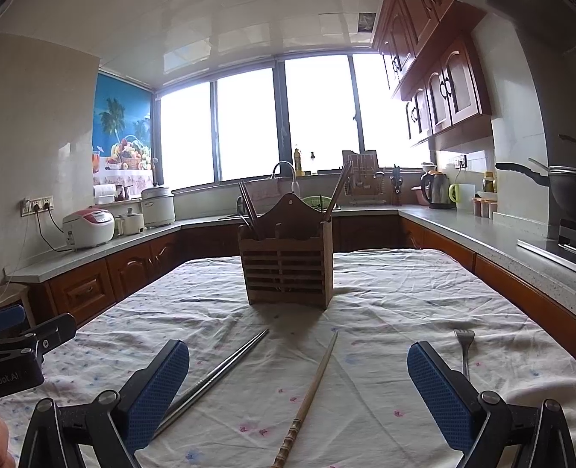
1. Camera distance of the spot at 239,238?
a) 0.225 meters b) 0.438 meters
b) 0.438 meters
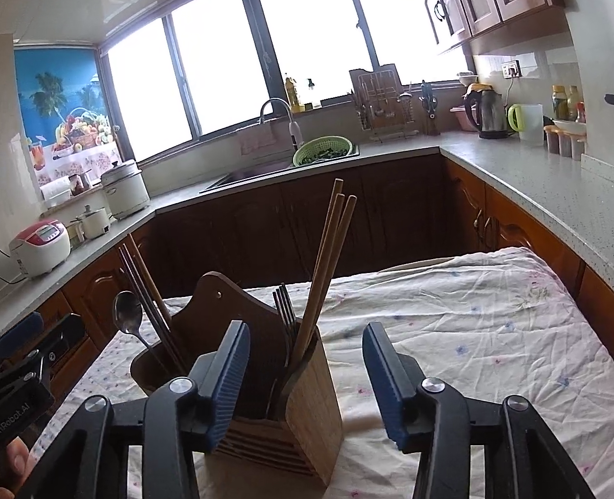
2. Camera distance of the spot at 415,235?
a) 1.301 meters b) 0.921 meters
a) 1.301 meters
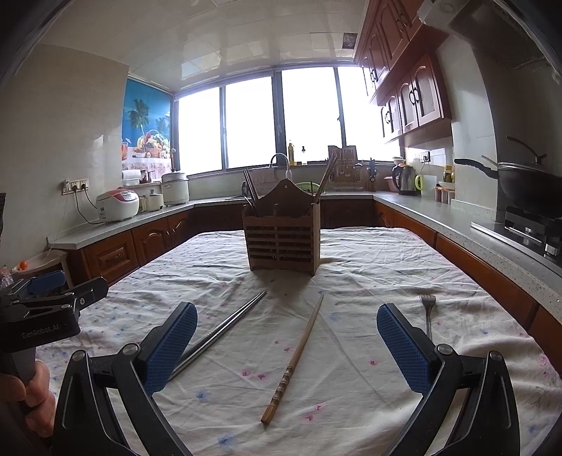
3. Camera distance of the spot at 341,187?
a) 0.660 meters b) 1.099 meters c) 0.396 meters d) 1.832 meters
d) 1.832 meters
